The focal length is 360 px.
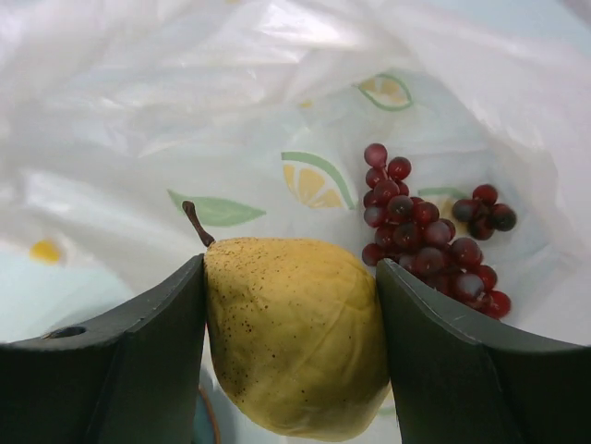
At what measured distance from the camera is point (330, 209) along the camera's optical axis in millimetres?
333

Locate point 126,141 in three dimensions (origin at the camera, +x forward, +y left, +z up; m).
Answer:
(0.361, 0.169, 0.077)

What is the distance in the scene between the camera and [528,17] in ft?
1.209

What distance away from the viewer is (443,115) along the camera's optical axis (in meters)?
0.346

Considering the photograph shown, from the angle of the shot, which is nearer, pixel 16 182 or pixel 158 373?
pixel 158 373

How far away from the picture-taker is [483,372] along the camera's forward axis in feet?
0.204

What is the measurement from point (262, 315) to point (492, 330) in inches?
2.52

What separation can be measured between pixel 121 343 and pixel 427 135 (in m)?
0.333

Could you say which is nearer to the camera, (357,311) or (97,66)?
(357,311)

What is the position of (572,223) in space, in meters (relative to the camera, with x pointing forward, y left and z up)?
(0.303, -0.238, -0.004)

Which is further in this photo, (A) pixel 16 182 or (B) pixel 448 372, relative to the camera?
(A) pixel 16 182

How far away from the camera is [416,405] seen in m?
0.094

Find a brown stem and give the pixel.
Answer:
(194, 220)

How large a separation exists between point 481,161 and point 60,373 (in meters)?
0.355

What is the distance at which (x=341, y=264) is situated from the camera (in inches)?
5.01

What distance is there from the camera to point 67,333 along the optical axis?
0.072 m

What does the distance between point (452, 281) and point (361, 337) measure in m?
0.172

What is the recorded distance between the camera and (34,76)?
1.272ft
